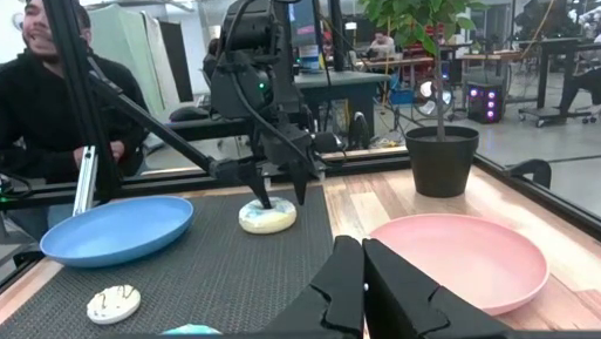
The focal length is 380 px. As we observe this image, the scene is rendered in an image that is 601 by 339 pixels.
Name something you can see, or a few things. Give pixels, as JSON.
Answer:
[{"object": "person", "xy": [48, 102]}]

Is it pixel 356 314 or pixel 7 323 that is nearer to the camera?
pixel 356 314

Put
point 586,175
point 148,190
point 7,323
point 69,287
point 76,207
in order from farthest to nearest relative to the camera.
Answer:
point 586,175 → point 148,190 → point 76,207 → point 69,287 → point 7,323

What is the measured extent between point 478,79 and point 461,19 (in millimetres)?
3714

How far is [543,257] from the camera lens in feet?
1.214

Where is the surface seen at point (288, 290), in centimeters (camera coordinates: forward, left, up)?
(40.9, 1.2, -13.2)

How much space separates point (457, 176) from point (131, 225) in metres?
0.523

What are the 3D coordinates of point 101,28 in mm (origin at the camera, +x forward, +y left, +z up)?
(2737, 1364, 963)

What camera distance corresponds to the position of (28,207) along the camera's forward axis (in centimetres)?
74.0

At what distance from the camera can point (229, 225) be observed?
1.932 feet

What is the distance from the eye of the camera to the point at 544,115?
3622 mm

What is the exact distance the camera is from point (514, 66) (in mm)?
3751

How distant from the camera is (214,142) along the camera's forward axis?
1.159m

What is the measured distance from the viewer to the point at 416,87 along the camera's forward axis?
3499mm

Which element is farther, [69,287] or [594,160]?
[594,160]

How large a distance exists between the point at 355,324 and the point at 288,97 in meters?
0.670

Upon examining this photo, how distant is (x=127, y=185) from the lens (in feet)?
2.518

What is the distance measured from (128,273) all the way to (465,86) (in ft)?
13.078
